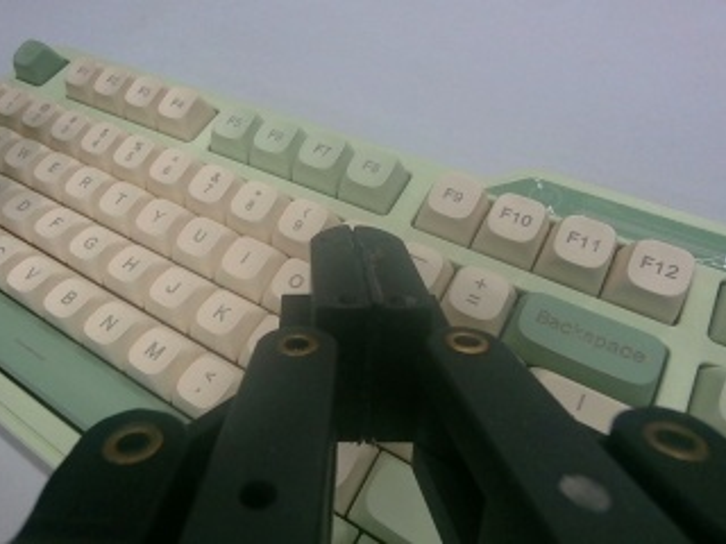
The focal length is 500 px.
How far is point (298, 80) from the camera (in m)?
0.260
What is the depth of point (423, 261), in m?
0.140
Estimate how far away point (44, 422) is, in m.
0.137
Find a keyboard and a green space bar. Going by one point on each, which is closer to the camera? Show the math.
Keyboard: at (78, 261), depth ≈ 16.3 cm
Green space bar: at (85, 391), depth ≈ 13.7 cm
Depths: 13.7 < 16.3
Answer: green space bar
